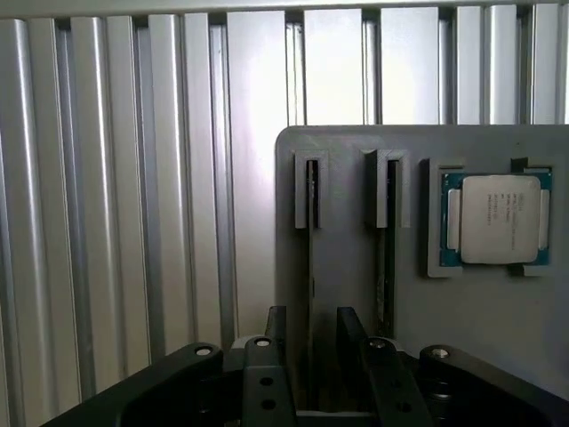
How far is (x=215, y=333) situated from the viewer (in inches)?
7.44

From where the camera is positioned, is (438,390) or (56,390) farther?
(56,390)

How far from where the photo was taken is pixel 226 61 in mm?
184

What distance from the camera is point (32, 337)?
0.621ft

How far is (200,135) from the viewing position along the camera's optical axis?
18.4 centimetres

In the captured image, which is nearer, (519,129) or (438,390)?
(438,390)

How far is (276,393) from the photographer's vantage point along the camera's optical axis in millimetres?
79

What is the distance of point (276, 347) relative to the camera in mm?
106

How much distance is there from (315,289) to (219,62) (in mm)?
129

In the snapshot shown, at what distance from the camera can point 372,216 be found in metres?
0.16

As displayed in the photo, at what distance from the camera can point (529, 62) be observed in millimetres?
183

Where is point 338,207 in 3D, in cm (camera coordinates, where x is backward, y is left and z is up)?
(-17.8, -2.8, 0.5)

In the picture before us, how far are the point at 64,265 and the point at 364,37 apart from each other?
202mm

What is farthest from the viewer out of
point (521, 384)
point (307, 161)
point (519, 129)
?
point (519, 129)

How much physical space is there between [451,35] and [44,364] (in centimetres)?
28.3

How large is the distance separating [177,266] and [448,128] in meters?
0.16

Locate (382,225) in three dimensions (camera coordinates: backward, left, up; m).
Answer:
(-0.156, -0.044, -0.004)

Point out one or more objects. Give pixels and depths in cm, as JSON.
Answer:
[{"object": "grey holder", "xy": [498, 339], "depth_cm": 18.1}, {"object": "ram", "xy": [311, 239], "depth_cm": 15.7}]
